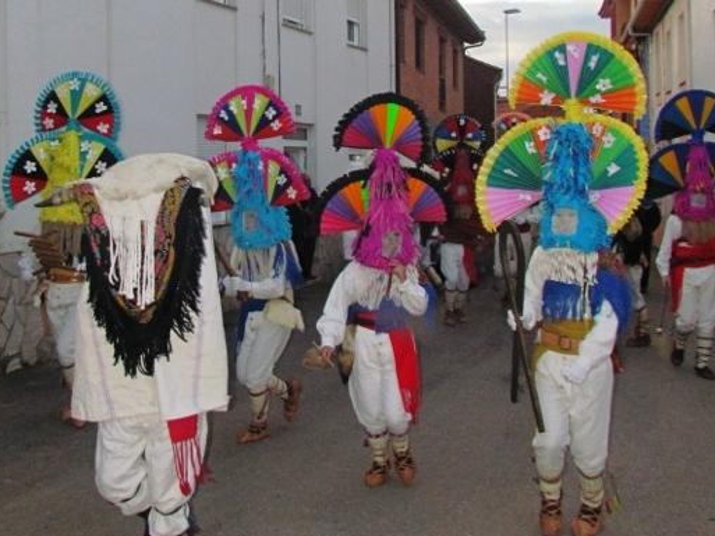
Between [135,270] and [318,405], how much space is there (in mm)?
3974

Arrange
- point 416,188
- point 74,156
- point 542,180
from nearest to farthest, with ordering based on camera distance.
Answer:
point 542,180
point 416,188
point 74,156

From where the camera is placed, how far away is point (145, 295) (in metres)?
3.93

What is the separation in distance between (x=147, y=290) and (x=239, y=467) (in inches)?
94.2

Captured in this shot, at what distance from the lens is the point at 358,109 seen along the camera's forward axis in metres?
5.63

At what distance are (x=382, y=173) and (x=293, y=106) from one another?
9767 millimetres

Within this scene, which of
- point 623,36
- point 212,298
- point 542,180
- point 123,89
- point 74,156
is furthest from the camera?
point 623,36

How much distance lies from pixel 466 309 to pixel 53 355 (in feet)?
18.9

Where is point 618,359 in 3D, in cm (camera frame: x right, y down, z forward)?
(140, 50, 498)

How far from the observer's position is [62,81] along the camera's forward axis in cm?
740

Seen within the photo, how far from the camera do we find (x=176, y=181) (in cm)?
399

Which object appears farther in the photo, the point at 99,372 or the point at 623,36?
the point at 623,36

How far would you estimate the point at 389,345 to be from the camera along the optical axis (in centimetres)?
538

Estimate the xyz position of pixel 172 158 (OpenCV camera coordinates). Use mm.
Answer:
(-803, -477, 4031)

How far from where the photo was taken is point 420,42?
2368 cm

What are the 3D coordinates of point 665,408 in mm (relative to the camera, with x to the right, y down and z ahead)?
(2435, 1113, 7302)

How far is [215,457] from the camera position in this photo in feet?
20.5

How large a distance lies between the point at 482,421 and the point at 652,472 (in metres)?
1.57

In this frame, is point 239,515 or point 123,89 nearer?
point 239,515

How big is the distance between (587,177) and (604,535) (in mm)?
1837

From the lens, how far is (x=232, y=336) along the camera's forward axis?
36.0ft

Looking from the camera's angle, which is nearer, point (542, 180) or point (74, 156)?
point (542, 180)

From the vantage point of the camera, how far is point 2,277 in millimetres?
8767
